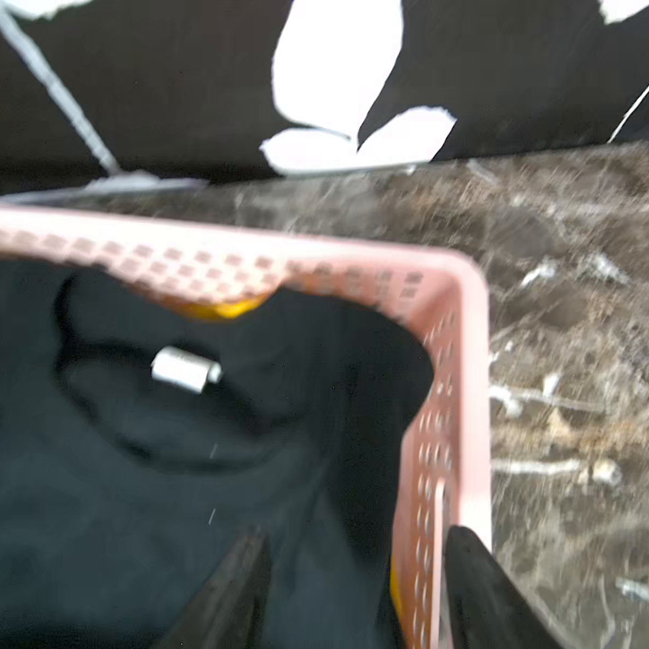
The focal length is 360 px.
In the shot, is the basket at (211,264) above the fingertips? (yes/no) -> Yes.
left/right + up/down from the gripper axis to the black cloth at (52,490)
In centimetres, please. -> The gripper should go 14.1 centimetres left and 4.9 centimetres down.
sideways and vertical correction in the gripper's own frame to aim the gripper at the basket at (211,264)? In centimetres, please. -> Aligning the claw with the basket at (211,264) in the gripper's own frame takes 7.0 centimetres left and 3.6 centimetres up.
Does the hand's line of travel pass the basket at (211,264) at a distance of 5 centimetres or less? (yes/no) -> No
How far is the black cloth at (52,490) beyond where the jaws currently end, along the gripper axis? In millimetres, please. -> About 57 millimetres, forward only.
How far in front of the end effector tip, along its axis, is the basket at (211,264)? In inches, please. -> Looks like 4.3 inches.
